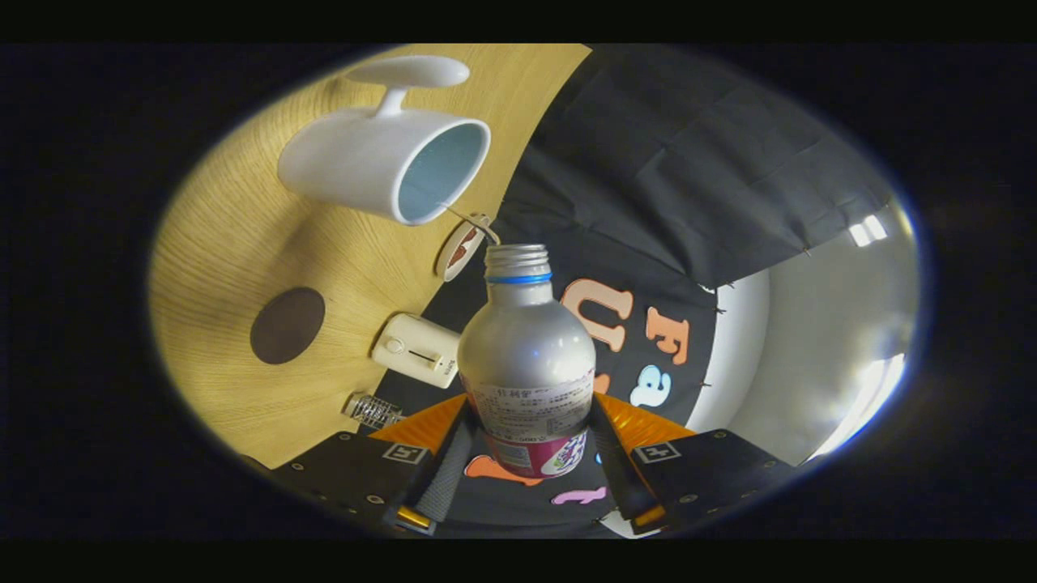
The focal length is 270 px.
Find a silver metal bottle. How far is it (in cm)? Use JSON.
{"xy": [527, 345], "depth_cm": 10.0}
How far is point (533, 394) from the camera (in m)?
0.100
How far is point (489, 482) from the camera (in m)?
0.667
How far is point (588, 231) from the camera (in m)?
1.022
